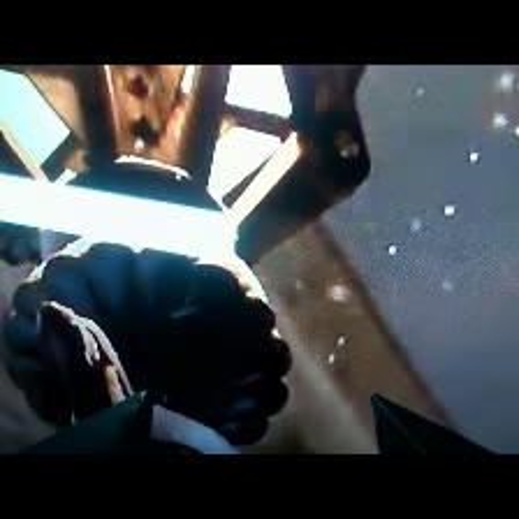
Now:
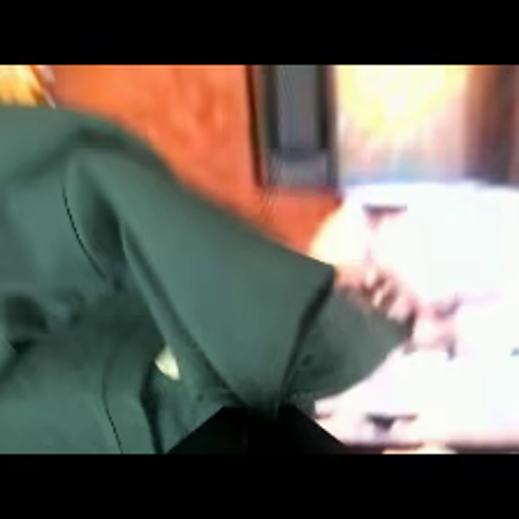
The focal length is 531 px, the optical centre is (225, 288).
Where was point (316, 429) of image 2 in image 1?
on the gripper
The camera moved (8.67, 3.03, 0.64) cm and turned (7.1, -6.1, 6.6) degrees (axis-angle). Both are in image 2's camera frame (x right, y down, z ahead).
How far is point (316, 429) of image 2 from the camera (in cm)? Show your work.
Same point in image 1: it moves with the camera, so can't triangulate
Depth by eye ≈ 15.5 cm
